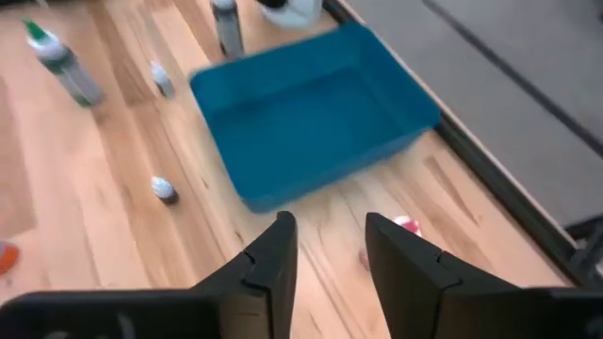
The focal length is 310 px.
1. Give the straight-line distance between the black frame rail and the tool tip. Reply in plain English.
I'd put it at 0.381 meters.
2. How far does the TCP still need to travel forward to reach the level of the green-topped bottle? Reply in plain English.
Close to 0.275 meters.
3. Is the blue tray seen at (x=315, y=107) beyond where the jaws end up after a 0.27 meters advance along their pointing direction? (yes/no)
yes
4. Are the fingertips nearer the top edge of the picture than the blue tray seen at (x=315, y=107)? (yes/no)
No.
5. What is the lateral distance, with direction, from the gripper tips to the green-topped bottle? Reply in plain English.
Estimate: 0.293 meters left.
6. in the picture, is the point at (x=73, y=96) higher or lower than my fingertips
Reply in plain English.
The point at (x=73, y=96) is higher in the picture.
